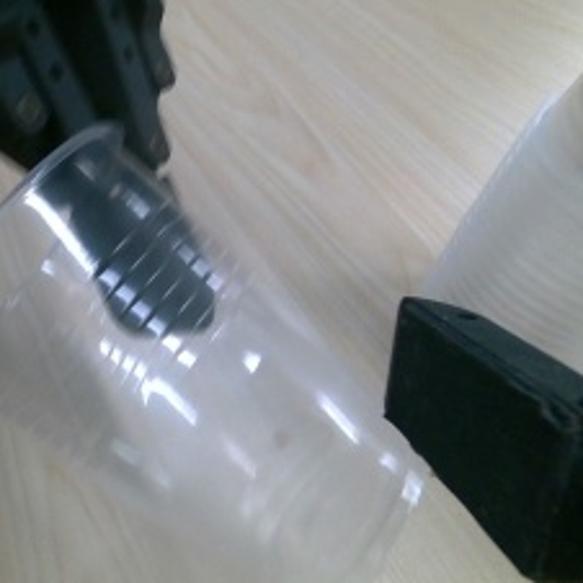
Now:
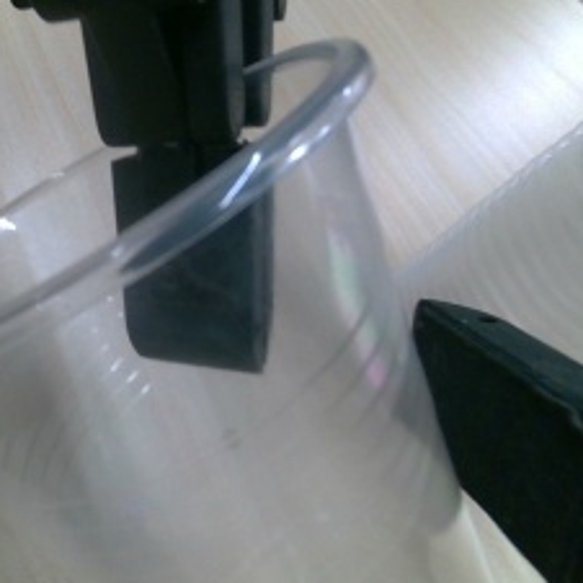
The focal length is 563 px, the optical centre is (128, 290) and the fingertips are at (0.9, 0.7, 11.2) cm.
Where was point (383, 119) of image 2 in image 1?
[410, 140]
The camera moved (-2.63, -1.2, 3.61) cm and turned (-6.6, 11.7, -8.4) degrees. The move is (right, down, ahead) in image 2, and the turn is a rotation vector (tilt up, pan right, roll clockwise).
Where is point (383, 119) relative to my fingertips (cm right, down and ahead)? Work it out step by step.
In image 1: (410, 140)
Lens distortion: small
Without the rotation = (410, 140) rotated by (6.6, -11.7, 8.4) degrees = (307, 117)
Parallax in x = 307 − 383 = -76 px
Pixels from centre = 307 − 128 = 179 px
Depth = (focal length × move right − pixels from centre × move ahead) / parallax = (563 × (-2.63) − 179 × 3.61) / (-76) = (-1480.69 − 646.19) / (-76) = -2126.88 / (-76) = 28.0 cm
Right of the camera ≈ 12.8 cm
Down from the camera ≈ -8.6 cm
Offset = (right, down, depth) − fingertips = (12.8, -8.6, 28.0) − (0.9, 0.7, 11.2) = (11.9, -9.3, 16.8) cm
Between the fingers? no
